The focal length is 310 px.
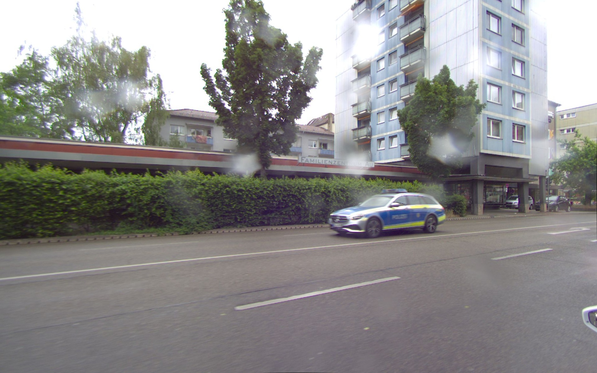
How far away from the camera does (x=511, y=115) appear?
2610 cm

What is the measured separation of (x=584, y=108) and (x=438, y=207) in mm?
71936

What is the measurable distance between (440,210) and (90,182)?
13124mm

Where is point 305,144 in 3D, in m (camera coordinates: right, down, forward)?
(0.78, -7.67, 54.75)

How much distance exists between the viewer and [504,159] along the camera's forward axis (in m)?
25.9

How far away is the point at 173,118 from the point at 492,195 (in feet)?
137

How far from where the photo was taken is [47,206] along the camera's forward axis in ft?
33.9

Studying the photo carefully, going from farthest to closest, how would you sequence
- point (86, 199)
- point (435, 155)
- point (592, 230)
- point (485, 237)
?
point (435, 155) > point (592, 230) > point (86, 199) > point (485, 237)

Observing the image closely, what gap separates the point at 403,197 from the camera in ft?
36.5

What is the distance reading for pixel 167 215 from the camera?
12.3m

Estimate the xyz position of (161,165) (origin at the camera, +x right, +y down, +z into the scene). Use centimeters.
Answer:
(-709, -113, 1564)

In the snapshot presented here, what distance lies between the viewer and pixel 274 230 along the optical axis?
12.7 m

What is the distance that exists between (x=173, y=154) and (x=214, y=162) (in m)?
2.98

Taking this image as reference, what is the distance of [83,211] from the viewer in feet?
35.8

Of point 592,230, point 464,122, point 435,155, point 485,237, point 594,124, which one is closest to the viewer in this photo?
point 485,237

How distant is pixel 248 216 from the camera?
14.1m

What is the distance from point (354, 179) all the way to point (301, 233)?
8305mm

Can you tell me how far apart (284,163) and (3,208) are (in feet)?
38.8

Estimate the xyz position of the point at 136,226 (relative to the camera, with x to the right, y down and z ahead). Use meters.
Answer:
(-6.47, 1.43, 12.06)

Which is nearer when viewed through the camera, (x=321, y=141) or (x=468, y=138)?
(x=468, y=138)

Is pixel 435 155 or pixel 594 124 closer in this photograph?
pixel 435 155

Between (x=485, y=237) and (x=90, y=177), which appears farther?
(x=90, y=177)

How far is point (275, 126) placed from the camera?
16.8 meters
